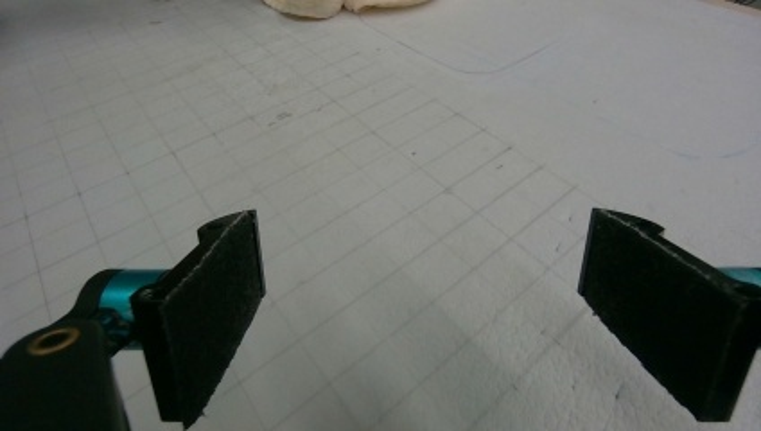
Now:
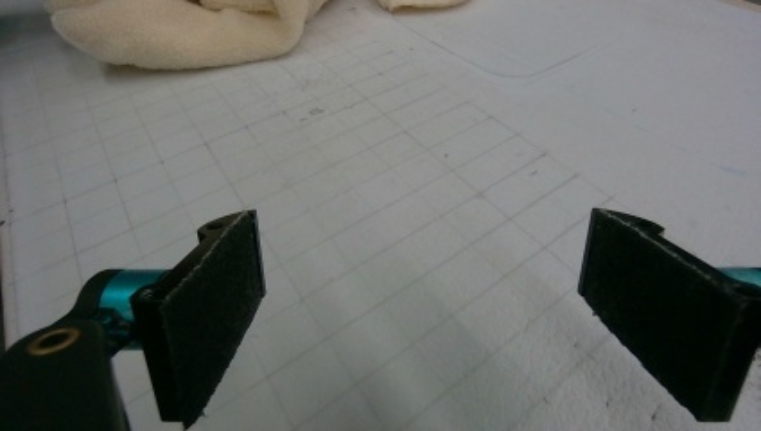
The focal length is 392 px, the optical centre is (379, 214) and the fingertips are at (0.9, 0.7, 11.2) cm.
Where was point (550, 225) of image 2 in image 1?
[516, 217]
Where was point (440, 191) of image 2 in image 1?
[409, 188]
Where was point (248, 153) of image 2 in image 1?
[216, 160]
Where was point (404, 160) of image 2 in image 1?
[373, 160]
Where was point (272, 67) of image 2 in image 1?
[239, 72]
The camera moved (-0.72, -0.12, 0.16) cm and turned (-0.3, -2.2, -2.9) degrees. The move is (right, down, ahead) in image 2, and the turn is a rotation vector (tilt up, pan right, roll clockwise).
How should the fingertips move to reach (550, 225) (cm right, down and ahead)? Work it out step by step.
In image 1: (516, 217)
Lens distortion: small
Corrected for the turn = (516, 217) rotated by (0.3, 2.2, 2.9) degrees = (533, 222)
Parallax in x = 533 - 550 = -17 px
Pixels from centre = 533 - 379 = 154 px
Depth = (focal length × move right - pixels from centre × move ahead) / parallax = (392 × (-0.72) - 154 × 0.16) / (-17) = (-282.24 - 24.64) / (-17) = -306.88 / (-17) = 18.1 cm
Right of the camera = (x - centre x) × depth / focal length = (550 - 379) × 18.1 / 392 = 7.9 cm
Down from the camera = (y - centre y) × depth / focal length = (225 - 214) × 18.1 / 392 = 0.5 cm
From the fingertips = (right, down, depth) - fingertips = (7.9, 0.5, 18.1) - (0.9, 0.7, 11.2) = (7.0, -0.2, 6.9) cm
Between the fingers? no
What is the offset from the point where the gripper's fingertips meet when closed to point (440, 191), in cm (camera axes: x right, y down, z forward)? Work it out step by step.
In image 1: (409, 188)
Lens distortion: small, but there's too little parallax to triangulate reliably
Estimated depth ≈ 18.8 cm
Right of the camera = (x - centre x) × depth / focal length = (440 - 379) × 18.8 / 392 = 2.9 cm
Down from the camera = (y - centre y) × depth / focal length = (191 - 214) × 18.8 / 392 = -1.1 cm
From the fingertips = (right, down, depth) - fingertips = (2.9, -1.1, 18.8) - (0.9, 0.7, 11.2) = (2.0, -1.8, 7.6) cm
Between the fingers? no
